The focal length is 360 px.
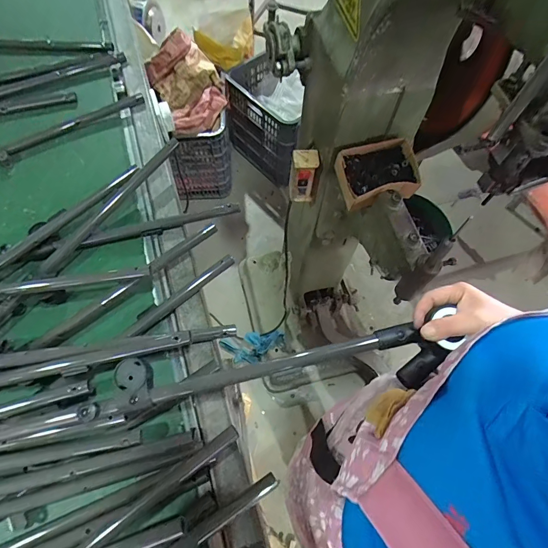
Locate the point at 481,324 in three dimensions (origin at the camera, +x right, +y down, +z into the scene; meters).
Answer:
(0.221, 0.053, 0.381)

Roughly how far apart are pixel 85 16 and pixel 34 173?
20.49 inches

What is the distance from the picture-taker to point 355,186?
62.0 centimetres

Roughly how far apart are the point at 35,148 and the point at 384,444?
83.1 centimetres

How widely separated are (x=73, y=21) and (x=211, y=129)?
0.60 meters

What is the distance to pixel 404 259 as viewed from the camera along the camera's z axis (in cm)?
57.0

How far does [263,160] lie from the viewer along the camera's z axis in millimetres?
1786

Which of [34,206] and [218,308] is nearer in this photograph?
[34,206]

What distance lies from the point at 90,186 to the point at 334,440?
2.087ft

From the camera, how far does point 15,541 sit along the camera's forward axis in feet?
1.44

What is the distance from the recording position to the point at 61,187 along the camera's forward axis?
0.70m

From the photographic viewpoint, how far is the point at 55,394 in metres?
0.49

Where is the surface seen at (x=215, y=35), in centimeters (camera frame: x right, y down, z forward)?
(-27.8, -114.2, 171.6)

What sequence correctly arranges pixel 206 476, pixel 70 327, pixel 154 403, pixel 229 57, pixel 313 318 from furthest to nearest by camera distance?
pixel 229 57 → pixel 313 318 → pixel 70 327 → pixel 206 476 → pixel 154 403

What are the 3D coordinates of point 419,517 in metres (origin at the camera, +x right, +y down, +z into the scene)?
(0.079, 0.132, 0.194)

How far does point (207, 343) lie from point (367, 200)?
372mm

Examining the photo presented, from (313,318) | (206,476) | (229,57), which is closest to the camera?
(206,476)

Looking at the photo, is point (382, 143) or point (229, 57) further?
point (229, 57)

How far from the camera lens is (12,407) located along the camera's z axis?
1.583 ft

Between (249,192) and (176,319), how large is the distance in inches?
53.49

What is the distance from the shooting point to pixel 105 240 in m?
0.63

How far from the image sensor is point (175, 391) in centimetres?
43.0

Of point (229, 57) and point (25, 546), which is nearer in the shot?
point (25, 546)
